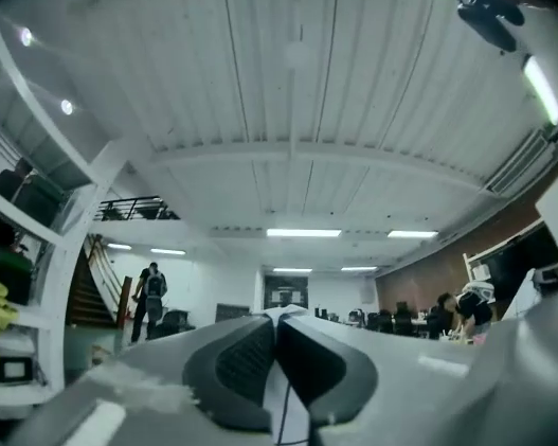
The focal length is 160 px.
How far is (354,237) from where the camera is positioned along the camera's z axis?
326.2 cm

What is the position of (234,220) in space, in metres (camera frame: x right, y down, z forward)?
(-0.858, -0.045, 3.017)

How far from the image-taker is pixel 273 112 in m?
1.325

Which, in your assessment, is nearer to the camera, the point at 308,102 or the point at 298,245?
the point at 308,102

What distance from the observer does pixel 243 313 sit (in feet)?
11.477

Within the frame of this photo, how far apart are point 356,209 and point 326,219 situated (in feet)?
1.844

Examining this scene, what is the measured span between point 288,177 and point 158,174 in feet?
5.430

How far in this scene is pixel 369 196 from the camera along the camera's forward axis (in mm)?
2257

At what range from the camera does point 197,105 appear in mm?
1208

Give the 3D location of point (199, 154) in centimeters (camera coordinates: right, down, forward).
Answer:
(-82.9, -74.0, 152.1)

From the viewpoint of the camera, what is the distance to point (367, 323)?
3061 mm

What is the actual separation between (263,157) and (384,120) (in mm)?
1266

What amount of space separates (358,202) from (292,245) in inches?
77.63

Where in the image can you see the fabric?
(286, 407)

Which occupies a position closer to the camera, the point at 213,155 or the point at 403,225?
the point at 213,155

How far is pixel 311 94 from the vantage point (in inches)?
46.05

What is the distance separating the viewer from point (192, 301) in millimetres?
3528

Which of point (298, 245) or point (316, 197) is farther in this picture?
point (298, 245)
